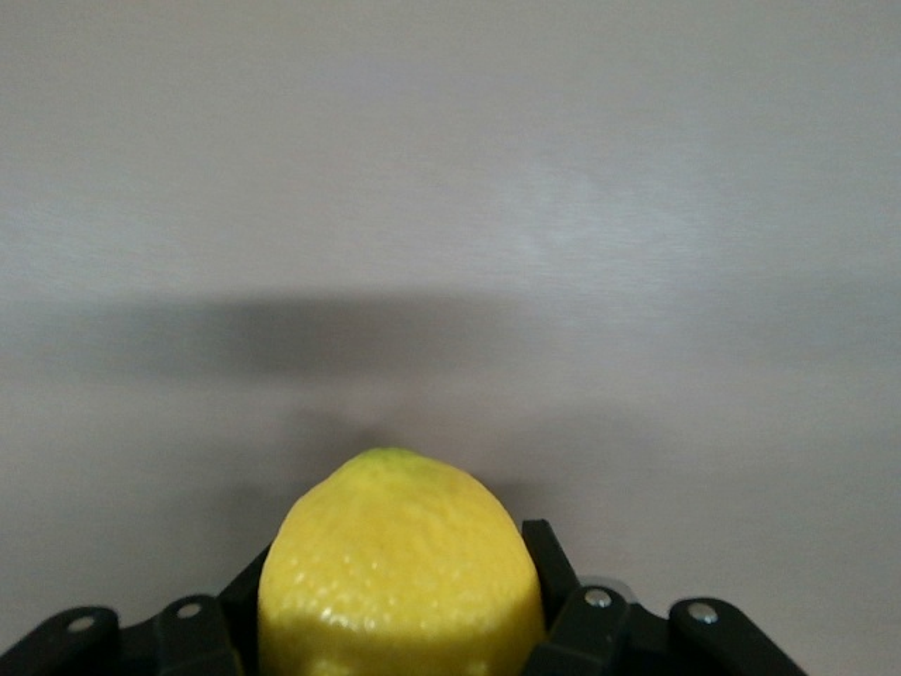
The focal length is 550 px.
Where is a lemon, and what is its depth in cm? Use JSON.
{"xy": [399, 571], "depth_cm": 10.4}
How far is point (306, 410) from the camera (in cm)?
18.9
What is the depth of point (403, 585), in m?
0.103
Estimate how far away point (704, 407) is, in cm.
19.0
